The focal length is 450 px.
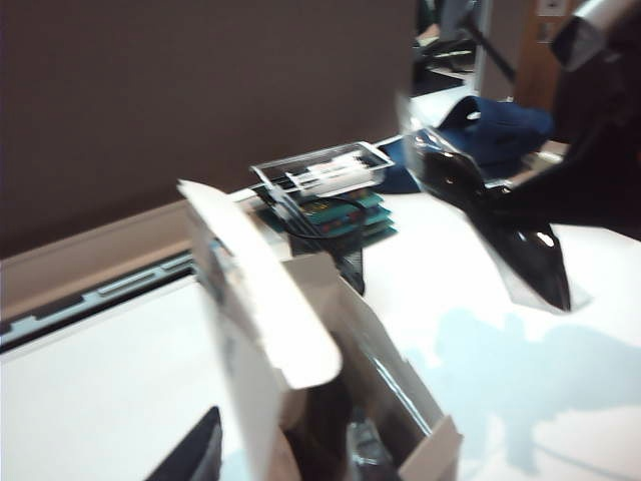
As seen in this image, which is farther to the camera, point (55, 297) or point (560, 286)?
point (55, 297)

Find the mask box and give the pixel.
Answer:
[330,400]

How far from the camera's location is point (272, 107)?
67.5 cm

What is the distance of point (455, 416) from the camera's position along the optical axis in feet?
1.231

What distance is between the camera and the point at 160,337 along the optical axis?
47.6 centimetres

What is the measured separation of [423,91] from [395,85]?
0.403 meters

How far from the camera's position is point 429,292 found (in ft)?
1.666

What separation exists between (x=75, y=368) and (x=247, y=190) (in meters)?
0.357

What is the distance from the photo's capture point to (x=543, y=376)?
0.403 m

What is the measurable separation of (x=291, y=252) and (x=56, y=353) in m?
0.261

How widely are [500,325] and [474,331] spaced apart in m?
0.028

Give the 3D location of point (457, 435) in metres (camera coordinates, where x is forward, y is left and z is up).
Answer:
(0.169, -0.047, -0.071)

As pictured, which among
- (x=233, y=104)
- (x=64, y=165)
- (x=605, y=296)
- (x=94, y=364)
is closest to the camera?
(x=94, y=364)

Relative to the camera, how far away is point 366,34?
0.715 metres

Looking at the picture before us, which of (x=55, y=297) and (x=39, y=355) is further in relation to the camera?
(x=55, y=297)

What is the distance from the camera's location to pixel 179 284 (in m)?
0.551

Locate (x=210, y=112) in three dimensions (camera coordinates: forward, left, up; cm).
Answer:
(62.1, 16.1, 17.6)

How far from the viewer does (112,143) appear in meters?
0.564
